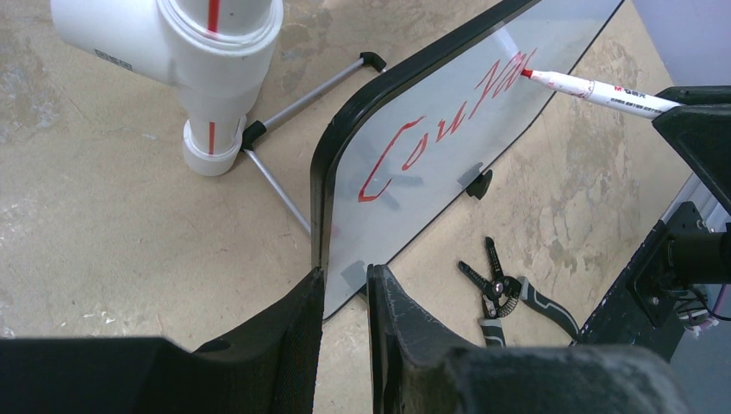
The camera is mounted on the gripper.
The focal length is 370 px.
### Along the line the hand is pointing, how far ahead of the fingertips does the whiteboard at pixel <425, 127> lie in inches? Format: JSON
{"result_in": 1.1}

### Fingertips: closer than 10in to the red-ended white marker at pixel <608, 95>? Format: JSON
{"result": true}

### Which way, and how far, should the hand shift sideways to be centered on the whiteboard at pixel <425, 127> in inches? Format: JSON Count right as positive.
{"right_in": 1.1}

